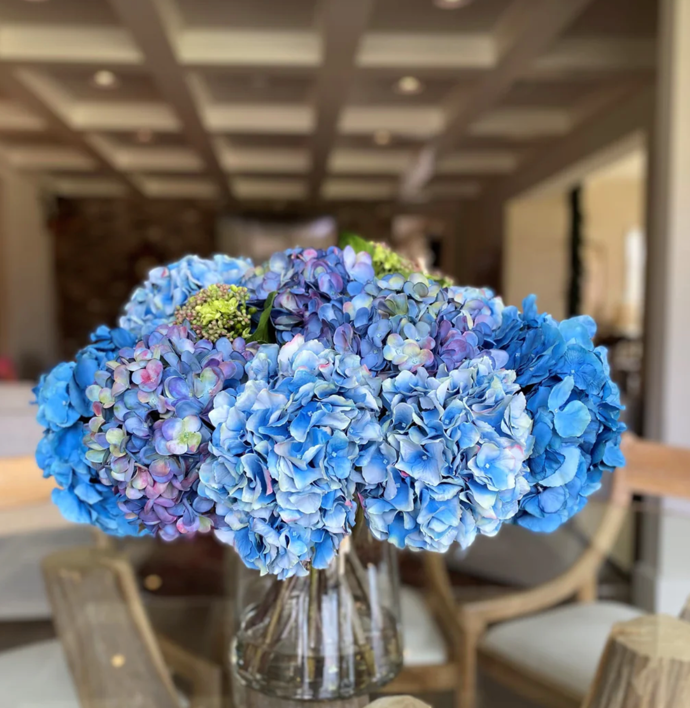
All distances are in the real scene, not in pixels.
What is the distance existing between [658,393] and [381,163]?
483 cm

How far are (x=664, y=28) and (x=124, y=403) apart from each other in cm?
301

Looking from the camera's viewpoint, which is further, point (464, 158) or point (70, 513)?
point (464, 158)

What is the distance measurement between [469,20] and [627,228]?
5026mm

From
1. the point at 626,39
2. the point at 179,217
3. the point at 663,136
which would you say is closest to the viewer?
the point at 663,136

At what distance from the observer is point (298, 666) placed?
67 centimetres

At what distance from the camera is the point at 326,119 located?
16.5ft

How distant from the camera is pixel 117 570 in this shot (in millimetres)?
1137

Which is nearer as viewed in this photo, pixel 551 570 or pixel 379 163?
pixel 551 570

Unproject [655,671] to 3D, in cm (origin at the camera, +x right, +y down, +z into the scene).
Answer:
(26, 27, 57)

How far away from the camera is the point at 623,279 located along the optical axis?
26.1 ft

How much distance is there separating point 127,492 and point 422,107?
5199 millimetres

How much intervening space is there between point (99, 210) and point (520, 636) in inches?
342

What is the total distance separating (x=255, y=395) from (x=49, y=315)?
29.1ft

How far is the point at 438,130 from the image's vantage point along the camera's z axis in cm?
554

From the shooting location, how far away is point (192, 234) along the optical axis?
29.3ft

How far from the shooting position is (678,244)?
2.66m

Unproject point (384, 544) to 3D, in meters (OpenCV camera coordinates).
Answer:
(0.04, 0.21, 0.74)

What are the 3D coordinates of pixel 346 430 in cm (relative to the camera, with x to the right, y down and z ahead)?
(0, 6, 50)

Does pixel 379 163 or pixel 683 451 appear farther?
pixel 379 163

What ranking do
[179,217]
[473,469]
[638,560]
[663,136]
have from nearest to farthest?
[473,469] < [638,560] < [663,136] < [179,217]

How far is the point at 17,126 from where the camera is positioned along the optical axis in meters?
5.75

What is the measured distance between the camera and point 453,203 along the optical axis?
9.06m
